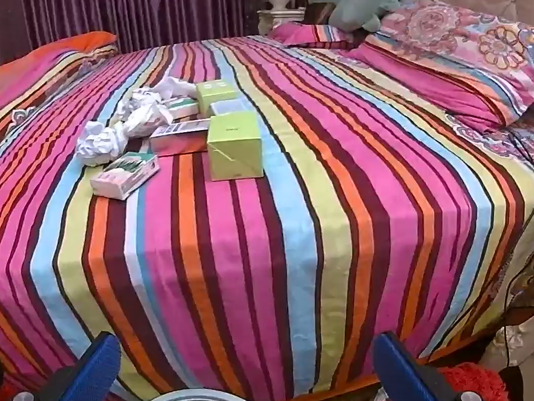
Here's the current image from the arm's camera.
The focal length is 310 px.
- If this image were split down the middle into two tiles, which tile would hold the green plush toy, left or right?
= right
- If one sentence says the striped cover near 382,217 is not left of centre and another says the striped cover near 382,217 is not right of centre, which sentence is wrong, the second or the first?
= the second
- Trimming one side off the image so that the part of the striped cover near 382,217 is cut out, which side goes, the right or left?
= right
